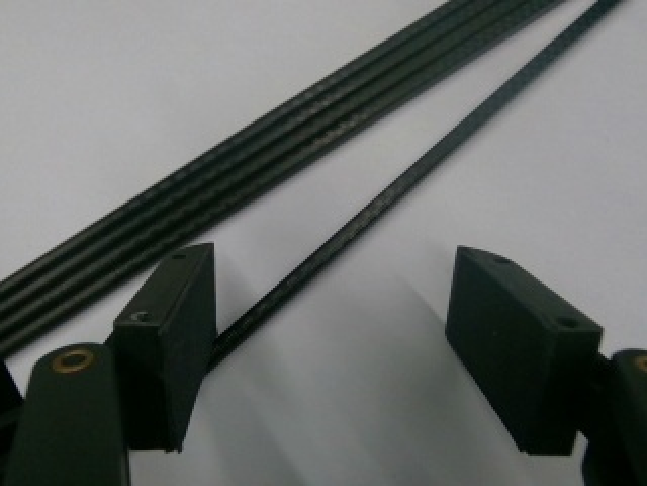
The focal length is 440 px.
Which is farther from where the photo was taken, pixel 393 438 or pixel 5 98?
pixel 5 98

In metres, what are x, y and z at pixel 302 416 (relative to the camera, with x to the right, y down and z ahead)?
(-0.005, 0.040, 0.102)

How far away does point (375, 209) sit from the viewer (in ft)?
0.411

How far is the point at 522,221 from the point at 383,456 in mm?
74

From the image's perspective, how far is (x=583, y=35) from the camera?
16.2cm

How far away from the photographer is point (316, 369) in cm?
10.6

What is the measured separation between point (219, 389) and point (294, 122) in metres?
0.080

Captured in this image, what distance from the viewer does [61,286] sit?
0.109 metres

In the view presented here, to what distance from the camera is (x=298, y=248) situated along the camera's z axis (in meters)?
0.118

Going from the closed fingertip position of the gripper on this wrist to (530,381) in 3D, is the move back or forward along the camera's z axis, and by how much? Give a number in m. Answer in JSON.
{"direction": "back", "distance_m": 0.044}

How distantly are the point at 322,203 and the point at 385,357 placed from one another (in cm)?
4.5

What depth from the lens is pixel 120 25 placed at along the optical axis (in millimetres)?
151

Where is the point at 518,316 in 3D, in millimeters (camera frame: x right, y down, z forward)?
(31, 12, 72)

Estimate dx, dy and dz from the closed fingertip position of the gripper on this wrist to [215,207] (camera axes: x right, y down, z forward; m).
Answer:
(-0.030, -0.016, 0.006)

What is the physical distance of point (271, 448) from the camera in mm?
99

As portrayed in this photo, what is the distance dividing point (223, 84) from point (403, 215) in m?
0.073

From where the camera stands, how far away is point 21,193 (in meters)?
0.119

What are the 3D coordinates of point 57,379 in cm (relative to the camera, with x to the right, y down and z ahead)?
(-3.6, 1.9, 5.7)

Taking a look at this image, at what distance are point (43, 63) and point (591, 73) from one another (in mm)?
185

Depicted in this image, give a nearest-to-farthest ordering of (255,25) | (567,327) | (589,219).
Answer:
(567,327) < (589,219) < (255,25)

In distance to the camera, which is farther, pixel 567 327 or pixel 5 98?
pixel 5 98

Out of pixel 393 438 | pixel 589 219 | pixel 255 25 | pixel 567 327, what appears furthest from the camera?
pixel 255 25

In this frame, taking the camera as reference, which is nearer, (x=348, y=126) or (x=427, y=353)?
(x=427, y=353)

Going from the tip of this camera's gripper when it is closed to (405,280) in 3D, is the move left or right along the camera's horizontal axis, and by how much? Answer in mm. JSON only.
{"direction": "right", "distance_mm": 21}

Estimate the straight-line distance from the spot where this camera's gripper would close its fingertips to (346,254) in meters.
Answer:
0.009

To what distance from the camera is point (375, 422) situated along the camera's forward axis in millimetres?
102

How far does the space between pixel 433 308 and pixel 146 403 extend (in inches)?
2.90
